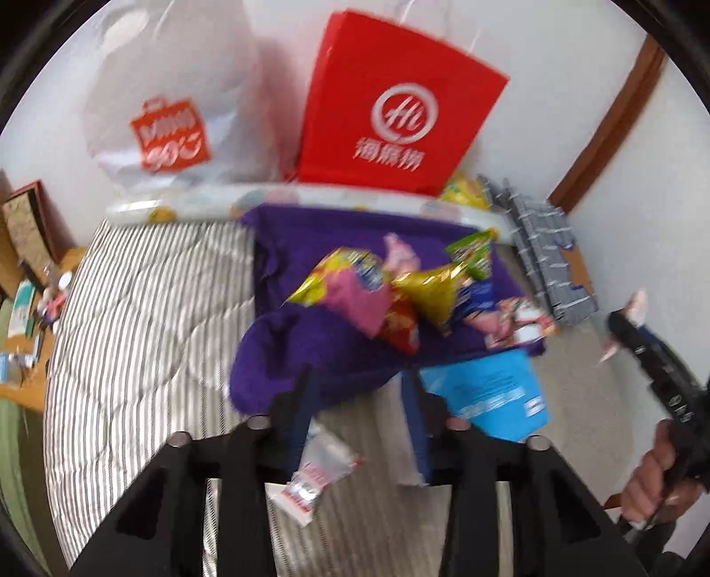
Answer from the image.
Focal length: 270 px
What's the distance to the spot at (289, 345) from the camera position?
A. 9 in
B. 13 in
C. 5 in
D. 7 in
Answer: A
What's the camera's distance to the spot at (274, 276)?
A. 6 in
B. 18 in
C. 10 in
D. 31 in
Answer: C
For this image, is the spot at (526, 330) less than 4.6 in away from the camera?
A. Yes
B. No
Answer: B
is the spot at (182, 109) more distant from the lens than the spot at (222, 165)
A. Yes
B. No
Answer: B
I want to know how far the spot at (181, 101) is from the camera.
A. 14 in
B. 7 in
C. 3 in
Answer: B
